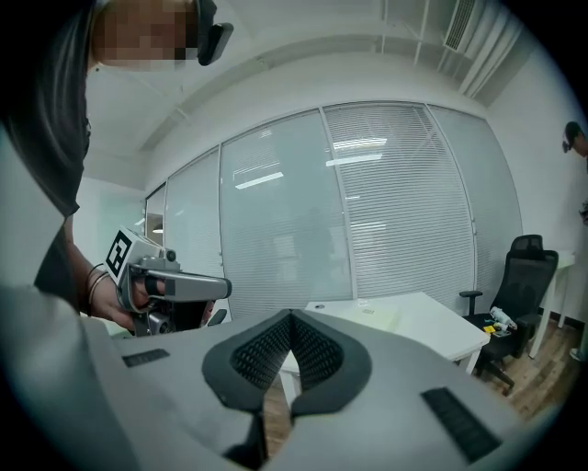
Question: Checking: how far is point column 184, row 153 from my camera right now?
Answer: 137.3 centimeters

Question: Answer this for the image: point column 322, row 303 closer to the camera than point column 267, row 241? (yes/no)
Answer: Yes

Question: How far is point column 388, row 158 from where the picture was taken?
Answer: 80.3 centimeters

Question: What is the depth value of point column 201, row 299?
Answer: 13.0 centimeters

Question: Guess how far point column 179, row 256 is from the lens.
Answer: 129.5 centimeters

Question: What's the distance from my viewpoint to point column 220, row 203?
Answer: 114.4 centimeters

